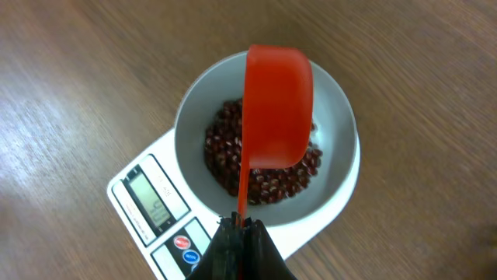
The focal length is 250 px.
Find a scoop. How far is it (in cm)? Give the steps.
Pixel: (276, 113)
Endpoints: (242, 132), (308, 135)
Apparent size = sqrt((308 - 242)**2 + (135 - 132)**2) = 66 px
Real size ~ 2.8 cm
Distance from the camera = focal length * real size / apparent size = 250 * 2.8 / 66 = 10.6 cm
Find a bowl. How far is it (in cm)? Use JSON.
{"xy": [216, 88], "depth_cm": 19.3}
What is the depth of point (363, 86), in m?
0.255
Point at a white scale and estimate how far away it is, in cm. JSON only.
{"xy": [169, 222], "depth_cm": 22.6}
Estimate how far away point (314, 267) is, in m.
0.222
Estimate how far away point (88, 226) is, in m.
0.253
